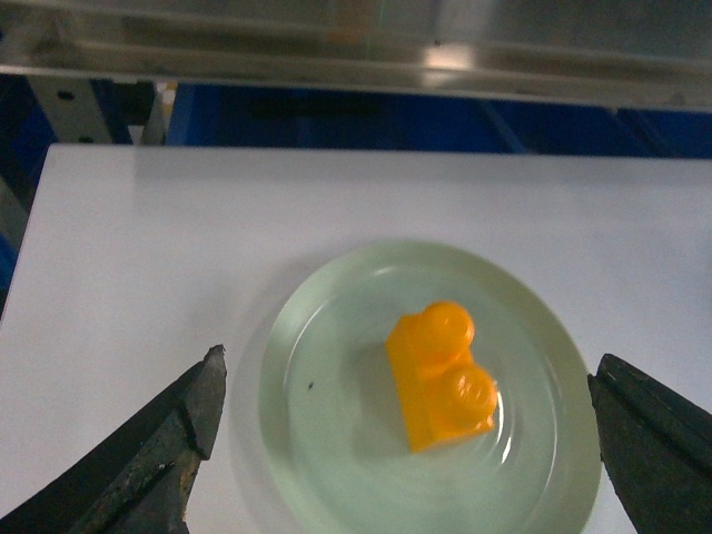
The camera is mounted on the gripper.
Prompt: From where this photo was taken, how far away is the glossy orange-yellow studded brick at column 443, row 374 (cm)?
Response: 20.7 cm

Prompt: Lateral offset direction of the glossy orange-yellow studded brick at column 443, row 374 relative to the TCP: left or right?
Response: right

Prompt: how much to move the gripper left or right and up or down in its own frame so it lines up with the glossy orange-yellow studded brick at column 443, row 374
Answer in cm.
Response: 2.6 cm to the right, 7.4 cm down

